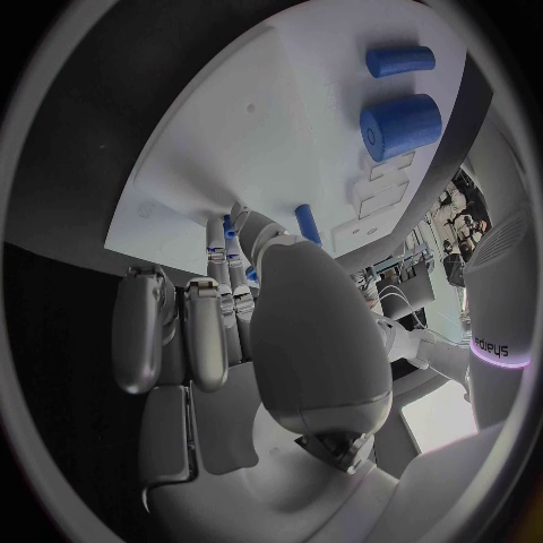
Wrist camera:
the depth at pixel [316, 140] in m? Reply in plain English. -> Close to 0.095 meters.
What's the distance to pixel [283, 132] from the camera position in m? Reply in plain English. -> I'd estimate 0.086 meters.
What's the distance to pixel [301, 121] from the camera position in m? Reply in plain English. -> Somewhere near 0.081 meters.
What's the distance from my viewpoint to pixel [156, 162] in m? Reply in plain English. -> Depth: 0.072 meters.
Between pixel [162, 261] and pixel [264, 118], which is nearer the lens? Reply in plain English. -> That's pixel [264, 118].
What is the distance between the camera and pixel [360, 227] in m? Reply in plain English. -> 0.228 meters from the camera.
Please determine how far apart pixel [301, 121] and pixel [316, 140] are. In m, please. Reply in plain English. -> Somewhere around 0.020 meters.
